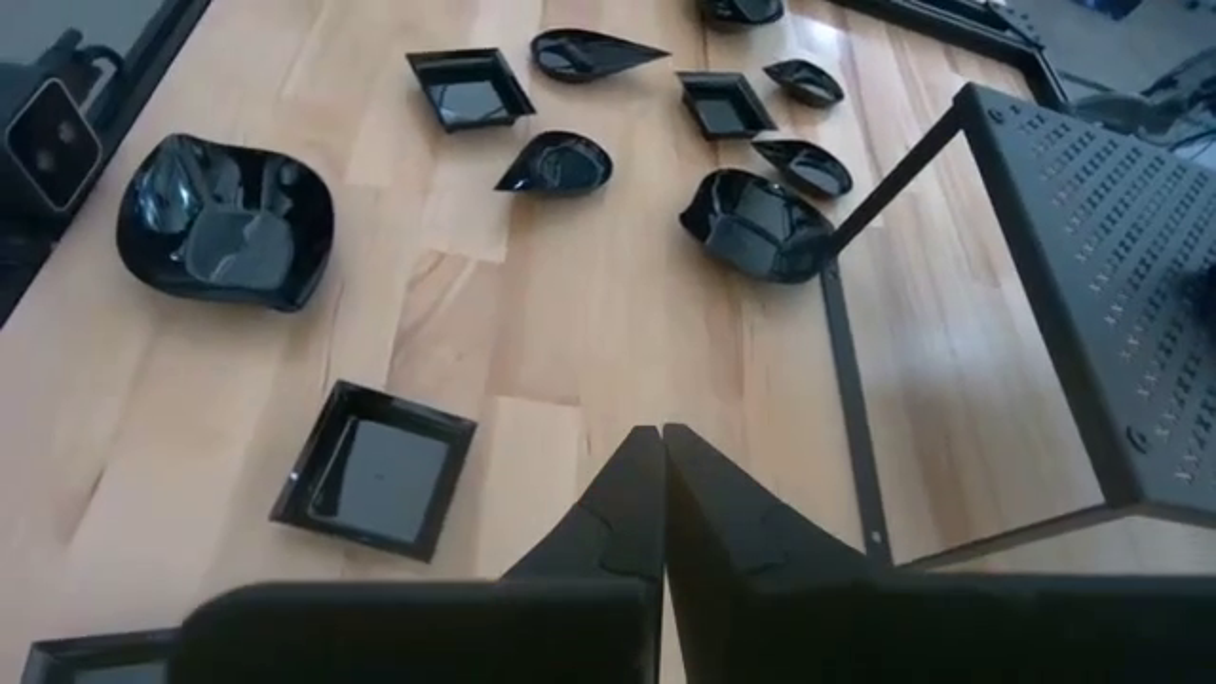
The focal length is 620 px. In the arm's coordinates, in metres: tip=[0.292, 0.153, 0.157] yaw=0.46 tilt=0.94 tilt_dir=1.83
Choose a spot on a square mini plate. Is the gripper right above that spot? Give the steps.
Square mini plate: pixel (369, 487)
Where the gripper would land: (515, 608)
Error right in the picture ≈ -0.065 m
Error up in the picture ≈ 0.042 m
Picture right, in the arm's axes = (cos(yaw), sin(yaw)) = (cos(0.46), sin(0.46)) = (0.896, 0.444)
Picture up, in the arm's axes = (-sin(yaw), cos(yaw)) = (-0.444, 0.896)
Move = error right × picture right + error up × picture up = -0.065 × (0.896, 0.444) + 0.042 × (-0.444, 0.896) = (-0.077, 0.009) m
Target = tip + move = (0.292, 0.153) + (-0.077, 0.009) = (0.215, 0.162) m
Distance to move = √((-0.077)² + 0.009²) = 0.078 m
Lined up (within 0.02 m)? 0.078 ≥ 0.02, so no
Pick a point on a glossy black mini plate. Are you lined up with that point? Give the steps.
Glossy black mini plate: pixel (724, 105)
Where the gripper would land: (515, 608)
Error right in the picture ≈ 0.127 m
Error up in the picture ≈ 0.352 m
Picture right, in the arm's axes = (cos(yaw), sin(yaw)) = (cos(0.46), sin(0.46)) = (0.896, 0.444)
Picture up, in the arm's axes = (-sin(yaw), cos(yaw)) = (-0.444, 0.896)
Move = error right × picture right + error up × picture up = 0.127 × (0.896, 0.444) + 0.352 × (-0.444, 0.896) = (-0.042, 0.372) m
Target = tip + move = (0.292, 0.153) + (-0.042, 0.372) = (0.250, 0.525) m
Distance to move = √((-0.042)² + 0.372²) = 0.374 m
Lined up (within 0.02 m)? 0.374 ≥ 0.02, so no
